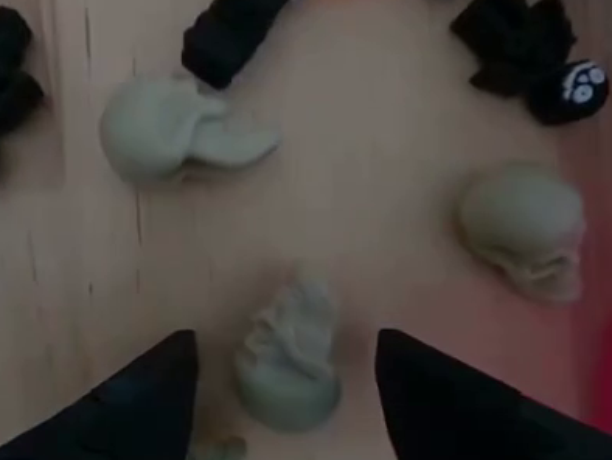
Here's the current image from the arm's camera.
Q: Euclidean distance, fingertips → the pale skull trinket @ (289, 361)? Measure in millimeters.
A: 9 mm.
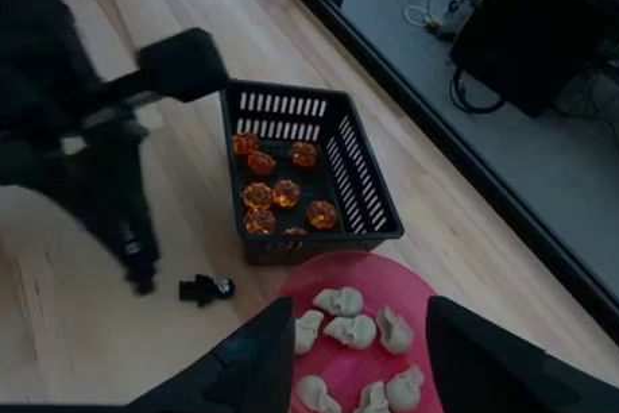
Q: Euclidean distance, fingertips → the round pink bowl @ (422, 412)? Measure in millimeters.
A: 180 mm.
